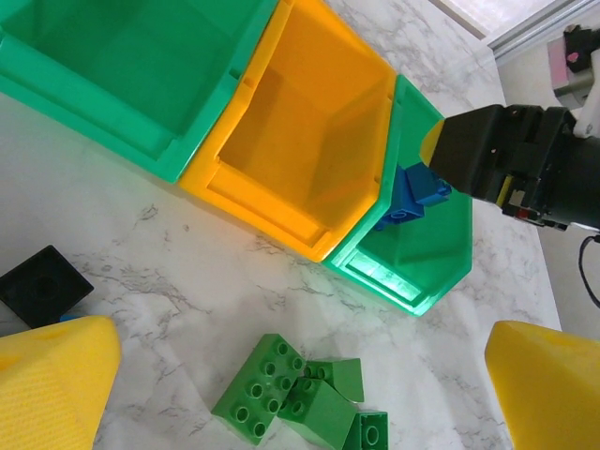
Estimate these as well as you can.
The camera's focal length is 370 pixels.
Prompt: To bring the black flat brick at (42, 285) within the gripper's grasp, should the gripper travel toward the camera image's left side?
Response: Yes.

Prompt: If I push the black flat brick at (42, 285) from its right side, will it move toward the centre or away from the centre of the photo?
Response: Away from the centre.

